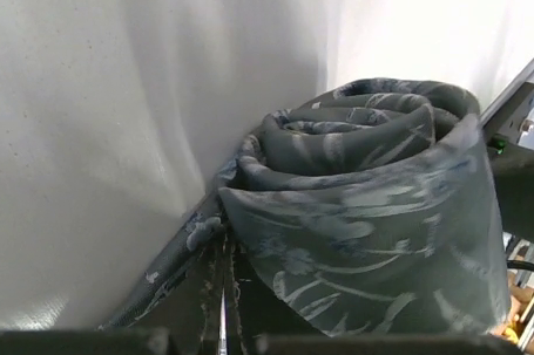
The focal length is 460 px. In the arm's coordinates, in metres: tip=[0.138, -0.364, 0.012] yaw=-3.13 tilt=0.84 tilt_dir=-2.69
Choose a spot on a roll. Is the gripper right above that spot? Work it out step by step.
Roll: pixel (365, 183)
Spot straight below the gripper: (217, 244)
Gap right in the image ≈ 0.005 m
Gap up in the image ≈ 0.039 m
Image right, in the arm's axes = (cos(yaw), sin(yaw)) = (cos(-3.13), sin(-3.13)) = (-1.000, -0.012)
Image up, in the arm's axes = (-sin(yaw), cos(yaw)) = (0.012, -1.000)
Move = gap right × image right + gap up × image up = 0.005 × (-1.000, -0.012) + 0.039 × (0.012, -1.000) = (-0.005, -0.039) m
Target = tip + move = (0.138, -0.364) + (-0.005, -0.039) = (0.133, -0.403) m
Distance to move = √((-0.005)² + (-0.039)²) = 0.039 m
Lined up (within 0.02 m)? 0.039 ≥ 0.02, so no
